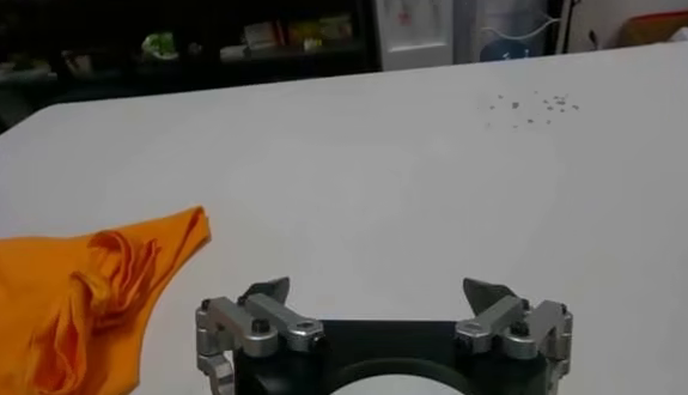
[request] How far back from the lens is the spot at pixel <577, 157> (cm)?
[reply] Its depth is about 39.6 cm.
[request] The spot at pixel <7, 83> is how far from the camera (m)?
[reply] It's about 2.165 m away.
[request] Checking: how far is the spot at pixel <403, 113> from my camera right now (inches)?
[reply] Roughly 20.7 in from the viewpoint.
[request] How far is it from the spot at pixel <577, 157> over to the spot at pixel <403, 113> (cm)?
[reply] Approximately 22.0 cm.
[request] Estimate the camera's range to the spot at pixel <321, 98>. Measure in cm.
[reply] Its depth is about 60.7 cm.
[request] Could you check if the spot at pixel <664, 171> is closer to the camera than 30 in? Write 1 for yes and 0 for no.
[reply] 1
